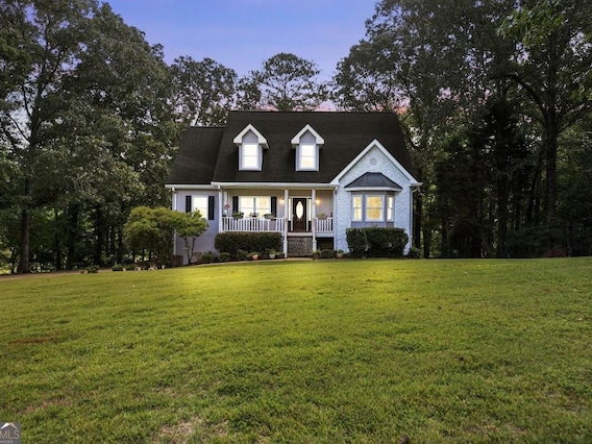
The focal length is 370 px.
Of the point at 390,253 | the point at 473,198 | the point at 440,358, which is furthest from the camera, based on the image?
the point at 473,198

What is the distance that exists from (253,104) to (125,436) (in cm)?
3148

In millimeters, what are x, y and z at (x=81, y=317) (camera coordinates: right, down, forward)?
(-3541, 1576, 5968)

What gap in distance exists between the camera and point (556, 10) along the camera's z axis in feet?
20.8

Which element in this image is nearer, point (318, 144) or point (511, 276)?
point (511, 276)

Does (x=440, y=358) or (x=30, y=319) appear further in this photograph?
(x=30, y=319)

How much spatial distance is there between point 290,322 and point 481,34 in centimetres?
2120

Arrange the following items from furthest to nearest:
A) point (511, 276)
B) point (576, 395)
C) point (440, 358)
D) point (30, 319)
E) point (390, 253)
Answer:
point (390, 253), point (511, 276), point (30, 319), point (440, 358), point (576, 395)

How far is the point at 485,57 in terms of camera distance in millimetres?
20879

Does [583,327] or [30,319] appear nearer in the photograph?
[583,327]

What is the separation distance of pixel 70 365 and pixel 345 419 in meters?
3.08

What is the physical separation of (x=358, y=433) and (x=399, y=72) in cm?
2702

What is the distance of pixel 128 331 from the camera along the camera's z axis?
16.6ft

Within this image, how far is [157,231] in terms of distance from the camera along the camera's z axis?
15732 mm

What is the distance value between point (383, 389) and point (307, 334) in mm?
1601

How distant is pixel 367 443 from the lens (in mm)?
2573

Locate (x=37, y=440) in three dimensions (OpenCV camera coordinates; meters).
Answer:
(-1.94, 1.64, 2.70)

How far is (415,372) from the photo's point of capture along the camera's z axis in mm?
3608

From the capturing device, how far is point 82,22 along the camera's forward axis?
1958cm

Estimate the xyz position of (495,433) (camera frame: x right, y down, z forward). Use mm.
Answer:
(1444, 1529, 2676)

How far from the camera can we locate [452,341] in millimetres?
4398

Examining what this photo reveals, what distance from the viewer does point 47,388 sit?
3471mm

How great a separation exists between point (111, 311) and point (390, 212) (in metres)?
15.8
